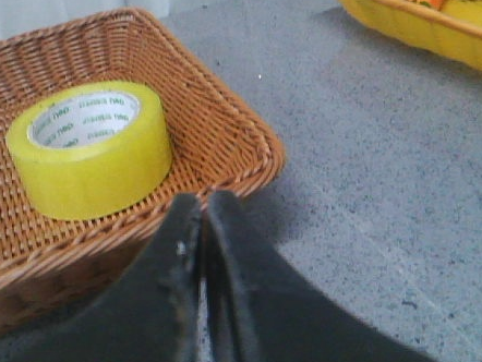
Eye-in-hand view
The tape is roughly 105 millimeters across.
